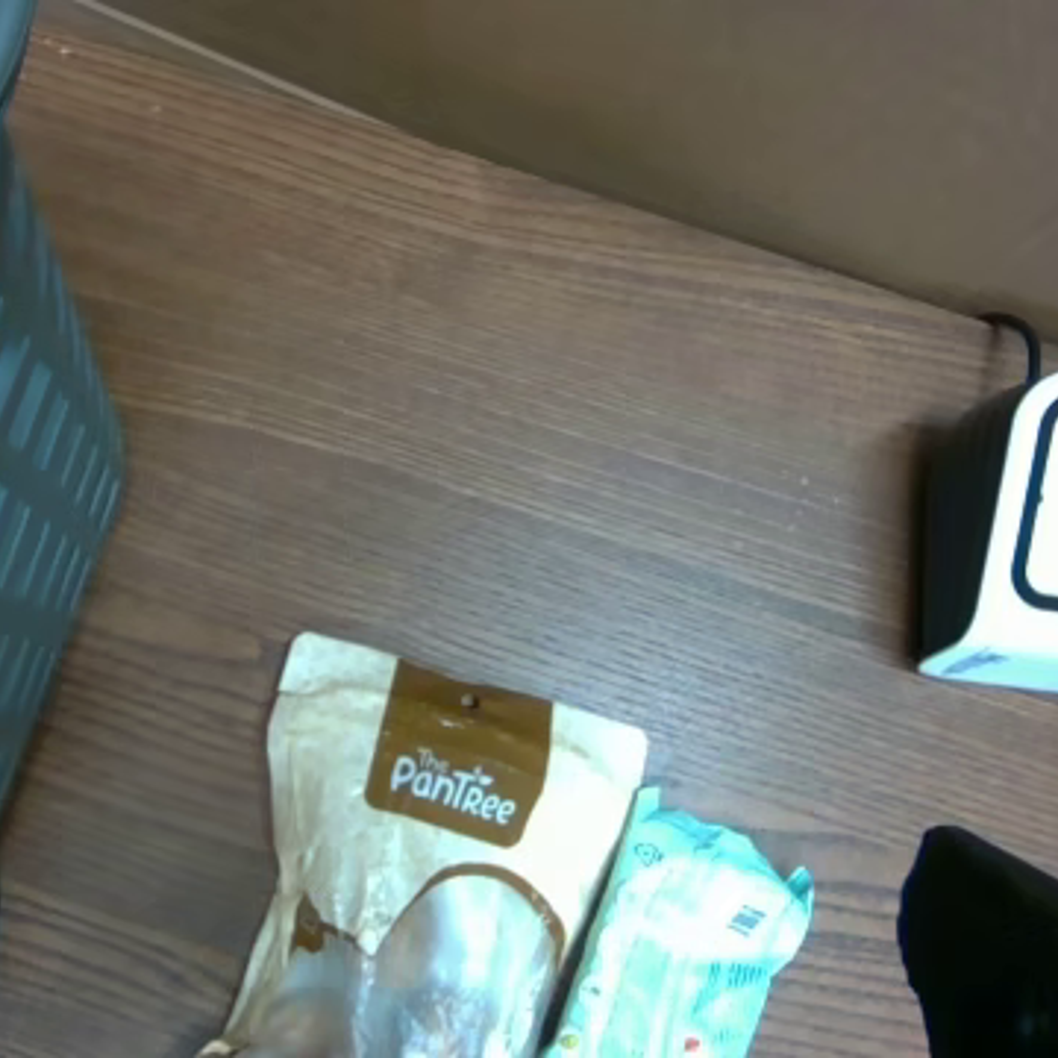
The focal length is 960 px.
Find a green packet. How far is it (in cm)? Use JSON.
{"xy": [703, 921], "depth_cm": 37.4}
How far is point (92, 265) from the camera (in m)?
0.444
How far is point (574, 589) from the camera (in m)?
0.423
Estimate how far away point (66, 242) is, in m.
0.447
